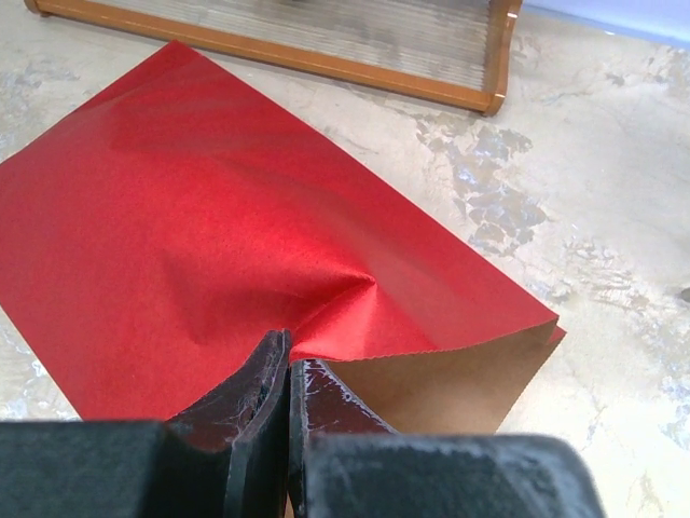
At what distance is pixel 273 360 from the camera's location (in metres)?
0.110

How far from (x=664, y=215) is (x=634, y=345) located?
0.152m

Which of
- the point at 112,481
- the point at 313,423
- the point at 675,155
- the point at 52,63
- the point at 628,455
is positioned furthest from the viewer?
the point at 675,155

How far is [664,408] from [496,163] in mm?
279

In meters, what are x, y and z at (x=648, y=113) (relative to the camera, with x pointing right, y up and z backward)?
(0.345, 0.165, -0.549)

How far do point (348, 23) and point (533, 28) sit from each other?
0.732ft

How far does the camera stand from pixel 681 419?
0.440 m

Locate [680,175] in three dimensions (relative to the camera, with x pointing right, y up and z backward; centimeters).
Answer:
(36.6, 9.1, -52.8)

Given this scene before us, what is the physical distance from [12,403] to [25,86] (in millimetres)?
304

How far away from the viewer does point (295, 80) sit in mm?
489

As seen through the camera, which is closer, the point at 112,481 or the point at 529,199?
the point at 112,481

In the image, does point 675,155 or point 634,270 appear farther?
point 675,155

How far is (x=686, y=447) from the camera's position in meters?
0.433

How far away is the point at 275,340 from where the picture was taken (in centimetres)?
12.9

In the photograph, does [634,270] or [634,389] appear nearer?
[634,389]

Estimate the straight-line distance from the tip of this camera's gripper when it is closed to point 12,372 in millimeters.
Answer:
340

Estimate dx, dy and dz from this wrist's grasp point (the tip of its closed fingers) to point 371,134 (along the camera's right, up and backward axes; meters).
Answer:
(0.043, 0.154, -0.336)

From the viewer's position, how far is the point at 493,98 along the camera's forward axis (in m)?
0.484

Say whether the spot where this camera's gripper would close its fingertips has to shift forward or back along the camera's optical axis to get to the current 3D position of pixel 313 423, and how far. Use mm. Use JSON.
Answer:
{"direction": "back", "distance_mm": 71}

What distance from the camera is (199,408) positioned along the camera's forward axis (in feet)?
0.269

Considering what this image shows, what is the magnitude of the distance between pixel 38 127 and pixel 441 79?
16.44 inches

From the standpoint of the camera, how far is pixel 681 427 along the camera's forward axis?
0.438m

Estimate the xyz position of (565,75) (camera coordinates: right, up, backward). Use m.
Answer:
(0.252, 0.211, -0.548)

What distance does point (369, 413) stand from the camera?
8.2cm

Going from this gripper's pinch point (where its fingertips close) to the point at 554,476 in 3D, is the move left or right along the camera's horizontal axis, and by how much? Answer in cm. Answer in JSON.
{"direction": "right", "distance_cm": 3.1}

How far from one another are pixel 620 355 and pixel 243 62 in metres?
0.474

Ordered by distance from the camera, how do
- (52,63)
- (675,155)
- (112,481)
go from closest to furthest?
(112,481), (52,63), (675,155)
